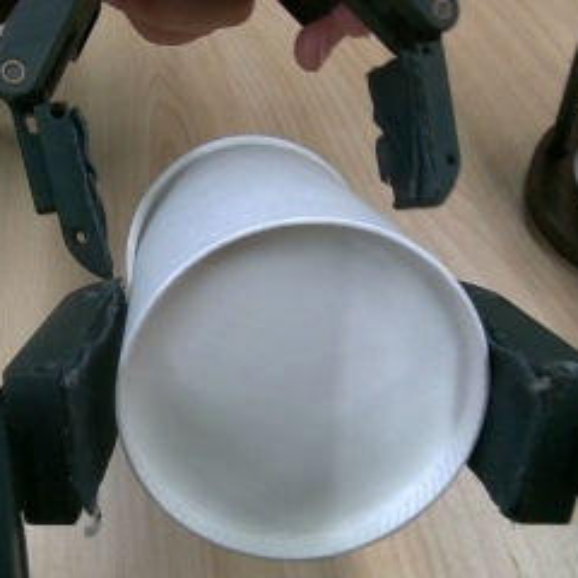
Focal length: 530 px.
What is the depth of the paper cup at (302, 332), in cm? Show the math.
Physical size ~ 5.0 cm
Opposite edges: (155, 498), (394, 230)
Apparent size = sqrt((394 - 155)**2 + (498 - 230)**2) = 359 px
Distance = focal length * physical size / apparent size = 530 * 5.0 / 359 = 7.4 cm
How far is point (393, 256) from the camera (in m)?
0.07
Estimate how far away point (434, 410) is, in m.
0.08
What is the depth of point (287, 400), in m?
0.08
